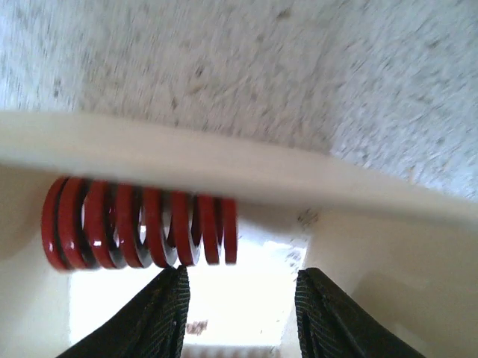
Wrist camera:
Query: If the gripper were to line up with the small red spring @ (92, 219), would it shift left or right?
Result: left
